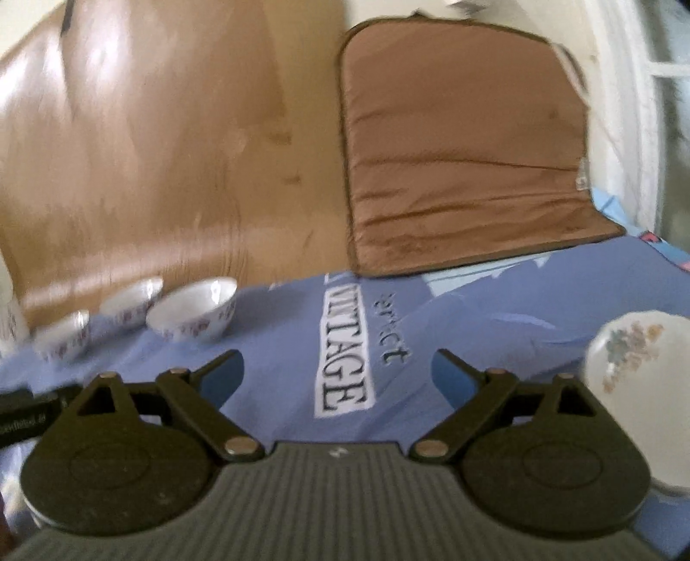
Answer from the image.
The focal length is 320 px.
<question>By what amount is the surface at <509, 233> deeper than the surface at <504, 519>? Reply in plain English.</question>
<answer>Just about 311 mm.</answer>
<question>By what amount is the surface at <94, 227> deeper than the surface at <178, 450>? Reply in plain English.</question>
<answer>Just about 351 mm.</answer>
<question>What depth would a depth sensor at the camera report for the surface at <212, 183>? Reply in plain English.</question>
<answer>It's roughly 386 mm from the lens.</answer>
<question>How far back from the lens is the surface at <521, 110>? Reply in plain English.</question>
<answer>Maybe 327 mm.</answer>
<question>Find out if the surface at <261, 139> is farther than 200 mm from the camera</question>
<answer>yes</answer>
